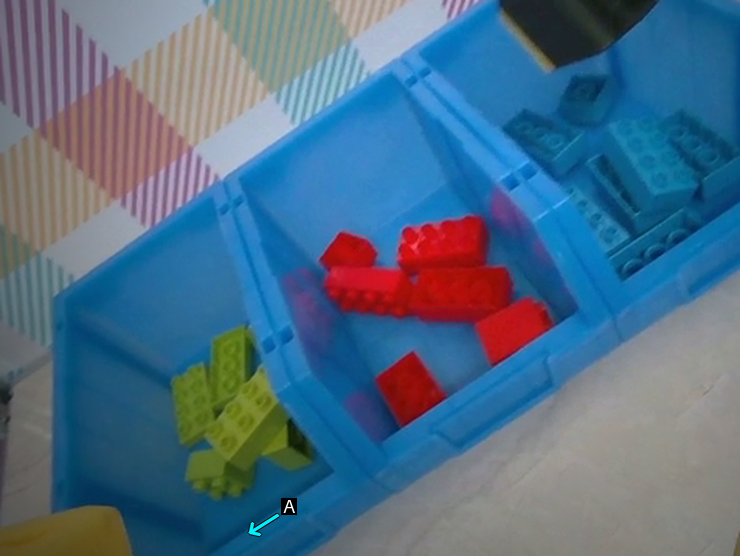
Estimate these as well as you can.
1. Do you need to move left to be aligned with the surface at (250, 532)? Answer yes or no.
Yes
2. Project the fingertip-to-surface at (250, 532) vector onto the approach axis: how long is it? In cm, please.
17.5 centimeters
